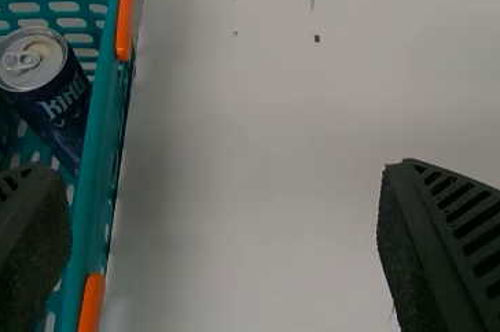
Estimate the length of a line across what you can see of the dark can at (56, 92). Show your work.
Real size ≈ 5.5 cm
Opposite edges: (23, 119), (83, 71)
Size in the image = √((83 − 23)² + (119 − 71)²) = 77 px
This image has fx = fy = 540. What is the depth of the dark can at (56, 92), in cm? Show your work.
Depth = focal length × real size / size in the image = 540 × 5.5 / 77 = 38.6 cm
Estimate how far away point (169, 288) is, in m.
0.307
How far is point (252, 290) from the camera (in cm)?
30.5
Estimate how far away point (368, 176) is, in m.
0.334
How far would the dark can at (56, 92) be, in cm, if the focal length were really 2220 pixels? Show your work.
Depth = focal length × real size / size in the image = 2220 × 5.5 / 77 = 158.6 cm
